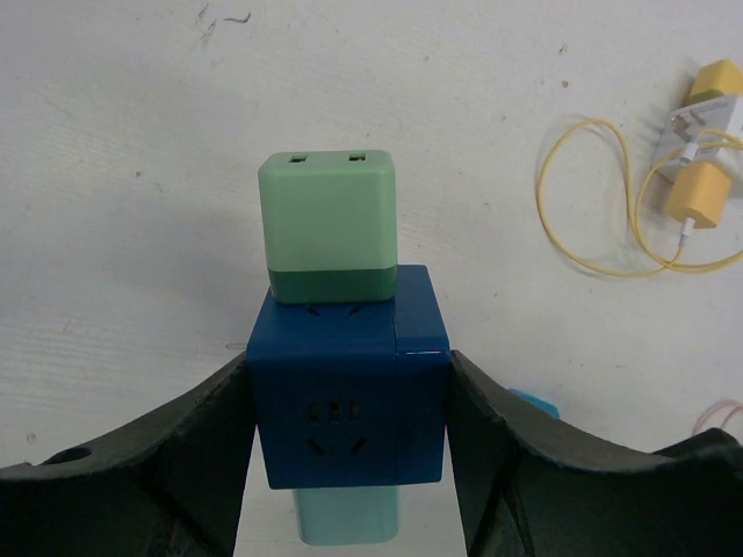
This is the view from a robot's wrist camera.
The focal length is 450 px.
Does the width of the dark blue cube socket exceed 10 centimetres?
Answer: no
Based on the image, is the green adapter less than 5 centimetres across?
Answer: yes
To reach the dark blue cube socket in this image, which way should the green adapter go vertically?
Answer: down
